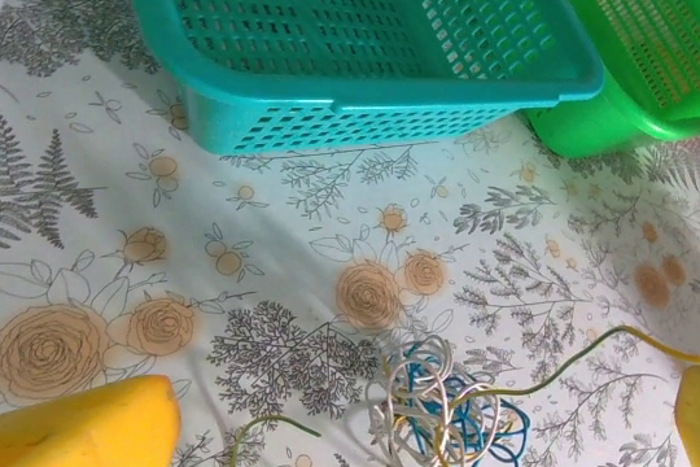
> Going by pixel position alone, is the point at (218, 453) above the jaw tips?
No.
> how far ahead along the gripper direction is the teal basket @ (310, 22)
304 mm.
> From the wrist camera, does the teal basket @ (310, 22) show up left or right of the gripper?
Left.
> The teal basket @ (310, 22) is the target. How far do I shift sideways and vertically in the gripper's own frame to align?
Left 77 mm, up 38 mm.
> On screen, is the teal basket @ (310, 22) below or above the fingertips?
Above.
